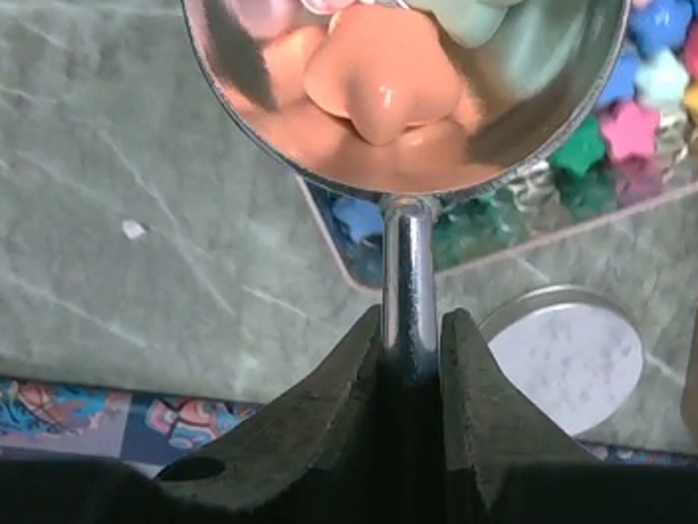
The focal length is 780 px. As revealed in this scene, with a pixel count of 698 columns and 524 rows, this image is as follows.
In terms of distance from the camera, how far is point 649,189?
0.271 m

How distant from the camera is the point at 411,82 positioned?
0.342 ft

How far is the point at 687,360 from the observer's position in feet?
1.222

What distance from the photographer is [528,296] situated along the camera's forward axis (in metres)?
0.342

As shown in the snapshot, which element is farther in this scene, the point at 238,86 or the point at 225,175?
the point at 225,175

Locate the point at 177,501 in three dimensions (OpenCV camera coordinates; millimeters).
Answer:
(-8, 12, 39)

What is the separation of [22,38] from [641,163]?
0.735ft

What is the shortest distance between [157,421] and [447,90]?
28.3 cm

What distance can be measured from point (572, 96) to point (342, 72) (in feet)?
0.103

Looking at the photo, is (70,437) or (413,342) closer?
(413,342)

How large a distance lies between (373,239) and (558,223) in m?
0.070

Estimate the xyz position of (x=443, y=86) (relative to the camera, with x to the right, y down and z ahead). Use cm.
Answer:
(1.3, -2.4, 10.5)

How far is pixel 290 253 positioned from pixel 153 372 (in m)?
0.085

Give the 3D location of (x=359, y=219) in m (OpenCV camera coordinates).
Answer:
(0.005, -0.016, 0.294)

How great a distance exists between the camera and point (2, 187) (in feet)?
0.995

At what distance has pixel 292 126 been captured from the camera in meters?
0.106

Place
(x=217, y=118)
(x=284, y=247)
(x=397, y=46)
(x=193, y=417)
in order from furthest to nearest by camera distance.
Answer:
(x=193, y=417) → (x=284, y=247) → (x=217, y=118) → (x=397, y=46)

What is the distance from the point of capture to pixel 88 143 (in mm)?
295

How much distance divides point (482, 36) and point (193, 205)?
0.220 metres

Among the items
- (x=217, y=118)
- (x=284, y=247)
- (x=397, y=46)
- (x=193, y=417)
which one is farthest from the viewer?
(x=193, y=417)

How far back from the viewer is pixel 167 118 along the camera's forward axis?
291 mm

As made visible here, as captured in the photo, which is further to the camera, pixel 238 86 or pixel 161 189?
pixel 161 189

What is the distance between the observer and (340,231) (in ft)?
0.959
